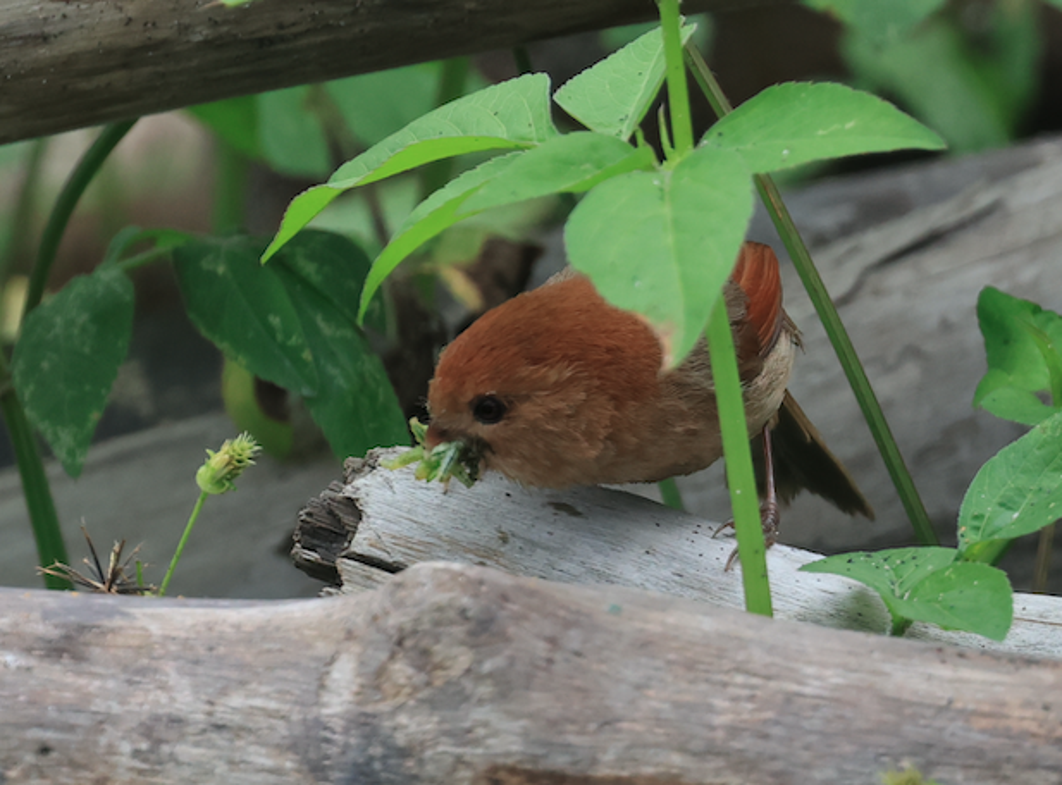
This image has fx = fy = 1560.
Question: i need the depth for the large green leaf at 510,188
Give it in centimeters.
Answer: 23.2 cm

Question: Please estimate how far the large green leaf at 510,188 lies from the green leaf at 436,143. Give it in centimeters.
Answer: 2.3 cm

Question: distance the surface at 618,537 and the surface at 536,383
Give it in centimeters.
Answer: 4.0 cm

Question: Camera-to-green leaf at 436,143 range in centimeters?
Answer: 24.9 cm

